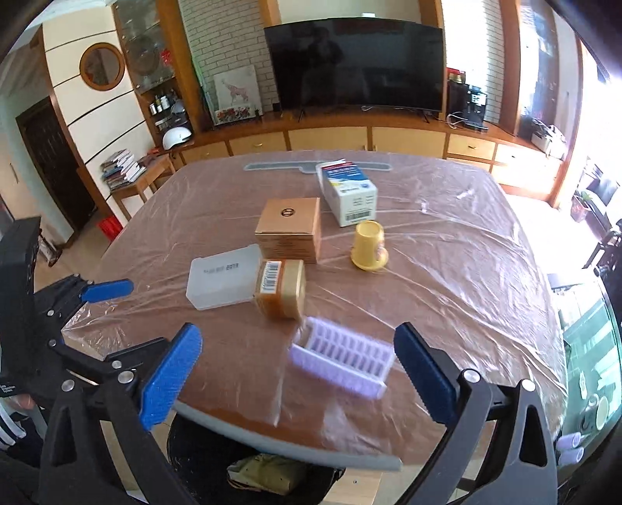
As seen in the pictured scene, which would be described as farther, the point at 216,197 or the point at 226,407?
the point at 216,197

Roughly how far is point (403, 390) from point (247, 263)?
0.182m

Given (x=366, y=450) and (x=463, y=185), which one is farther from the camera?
(x=463, y=185)

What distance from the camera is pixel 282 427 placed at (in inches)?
5.94

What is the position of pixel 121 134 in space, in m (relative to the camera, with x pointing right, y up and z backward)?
(-1.558, 1.121, -1.440)

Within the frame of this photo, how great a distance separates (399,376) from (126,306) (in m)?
0.319

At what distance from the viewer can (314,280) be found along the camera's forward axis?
237 mm

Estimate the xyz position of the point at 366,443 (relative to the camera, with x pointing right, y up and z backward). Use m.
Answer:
(0.049, -0.132, -0.134)

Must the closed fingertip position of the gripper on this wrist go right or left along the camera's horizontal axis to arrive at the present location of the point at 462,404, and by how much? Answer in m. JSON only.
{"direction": "right", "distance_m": 0.051}

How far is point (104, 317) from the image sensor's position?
0.242 metres

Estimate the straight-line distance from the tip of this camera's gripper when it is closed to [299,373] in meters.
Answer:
0.073

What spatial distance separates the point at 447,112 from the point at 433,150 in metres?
0.382

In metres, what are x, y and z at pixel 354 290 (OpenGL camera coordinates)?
(0.052, -0.026, -0.223)

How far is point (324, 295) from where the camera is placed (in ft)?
0.735

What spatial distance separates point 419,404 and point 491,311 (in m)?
0.120

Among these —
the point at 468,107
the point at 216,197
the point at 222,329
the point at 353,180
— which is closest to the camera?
the point at 222,329

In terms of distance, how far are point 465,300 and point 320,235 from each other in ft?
0.558

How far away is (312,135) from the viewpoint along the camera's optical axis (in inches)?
59.04

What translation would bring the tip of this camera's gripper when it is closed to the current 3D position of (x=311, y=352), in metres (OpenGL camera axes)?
(0.007, -0.024, -0.025)

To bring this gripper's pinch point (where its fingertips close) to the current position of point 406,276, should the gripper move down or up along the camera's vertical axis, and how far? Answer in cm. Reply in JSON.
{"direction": "up", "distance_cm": 2.3}

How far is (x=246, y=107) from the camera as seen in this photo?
1610 millimetres

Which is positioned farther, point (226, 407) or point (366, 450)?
point (226, 407)

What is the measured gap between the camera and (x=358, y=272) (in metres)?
0.235

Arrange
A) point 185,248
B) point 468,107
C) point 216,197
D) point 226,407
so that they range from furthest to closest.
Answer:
point 468,107
point 216,197
point 185,248
point 226,407

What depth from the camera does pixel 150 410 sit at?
0.057m

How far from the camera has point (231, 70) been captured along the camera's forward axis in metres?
1.517

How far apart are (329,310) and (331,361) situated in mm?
68
